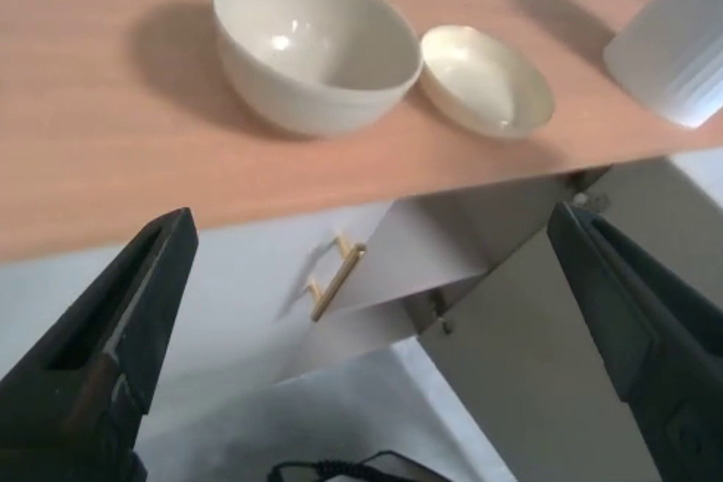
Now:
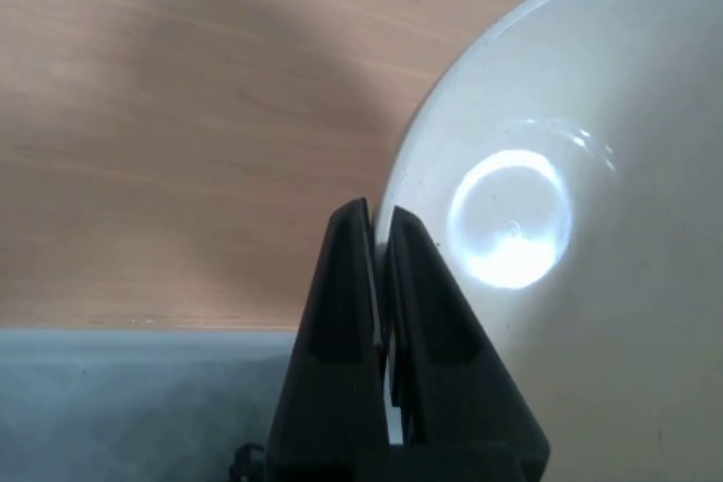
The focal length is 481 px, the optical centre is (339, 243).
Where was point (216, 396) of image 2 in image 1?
[232, 449]
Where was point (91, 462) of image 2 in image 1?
out of view
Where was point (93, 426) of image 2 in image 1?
out of view
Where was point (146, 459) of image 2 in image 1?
out of view
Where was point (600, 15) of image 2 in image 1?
out of view
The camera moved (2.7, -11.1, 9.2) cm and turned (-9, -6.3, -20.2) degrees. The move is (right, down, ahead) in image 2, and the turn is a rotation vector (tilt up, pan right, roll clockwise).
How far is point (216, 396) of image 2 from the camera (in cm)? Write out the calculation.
Same point in image 1: (232, 449)
Lens distortion: small
Corrected for the turn = (232, 449) rotated by (9, 6.3, 20.2) degrees = (242, 326)
Disparity in y = 326 − 396 = -70 px
Pixels from centre = 326 − 243 = 83 px
Depth = (focal length × move down − pixels from centre × move ahead) / disparity = (481 × (-11.1) − 83 × 9.2) / (-70) = (-5339.1 − 763.6) / (-70) = -6102.7 / (-70) = 87.2 cm
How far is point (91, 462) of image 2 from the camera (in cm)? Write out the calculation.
Same point in image 1: out of view, so can't triangulate
Estimated depth ≈ 78.0 cm
